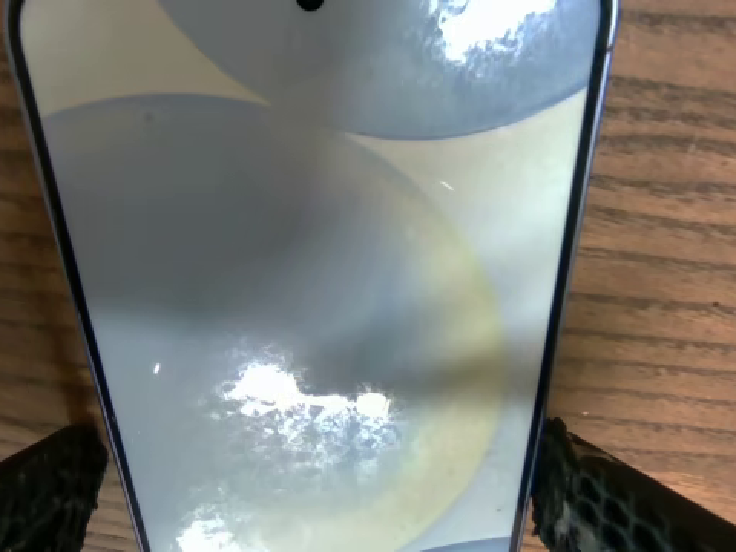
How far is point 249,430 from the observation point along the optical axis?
90 mm

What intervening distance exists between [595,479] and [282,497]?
0.056 metres

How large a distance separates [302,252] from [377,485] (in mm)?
50

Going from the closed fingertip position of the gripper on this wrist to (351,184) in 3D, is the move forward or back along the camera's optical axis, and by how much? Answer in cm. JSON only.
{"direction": "back", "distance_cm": 2.0}

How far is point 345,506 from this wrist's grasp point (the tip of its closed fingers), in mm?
14

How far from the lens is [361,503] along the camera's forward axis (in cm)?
9.9

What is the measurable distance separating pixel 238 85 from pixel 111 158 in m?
0.021

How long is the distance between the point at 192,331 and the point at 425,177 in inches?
1.78

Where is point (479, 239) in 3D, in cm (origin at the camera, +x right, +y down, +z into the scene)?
(1.7, -0.6, 8.0)

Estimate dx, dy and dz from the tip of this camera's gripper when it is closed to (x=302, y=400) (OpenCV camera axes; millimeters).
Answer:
(-2, -12, -6)

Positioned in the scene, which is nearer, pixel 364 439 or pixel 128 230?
pixel 128 230

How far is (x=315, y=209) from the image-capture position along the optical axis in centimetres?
7.5

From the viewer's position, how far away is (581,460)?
85 mm

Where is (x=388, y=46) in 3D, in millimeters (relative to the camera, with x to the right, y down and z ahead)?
(3, -31, 68)

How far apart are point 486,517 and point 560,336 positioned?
0.041 m

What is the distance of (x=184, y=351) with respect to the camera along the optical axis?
82 mm

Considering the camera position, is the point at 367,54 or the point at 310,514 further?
the point at 310,514

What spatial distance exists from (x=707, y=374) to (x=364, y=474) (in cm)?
7.0

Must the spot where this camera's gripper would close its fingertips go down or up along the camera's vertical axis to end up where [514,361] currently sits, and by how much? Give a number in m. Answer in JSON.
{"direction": "up", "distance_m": 0.019}

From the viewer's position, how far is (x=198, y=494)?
0.095 metres

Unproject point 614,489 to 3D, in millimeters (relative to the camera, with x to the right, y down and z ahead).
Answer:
(36, 32, 77)

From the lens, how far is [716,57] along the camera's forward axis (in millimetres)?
78

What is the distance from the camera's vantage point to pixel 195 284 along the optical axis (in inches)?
3.06

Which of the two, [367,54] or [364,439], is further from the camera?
[364,439]

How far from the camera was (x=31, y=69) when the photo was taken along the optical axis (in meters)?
0.063
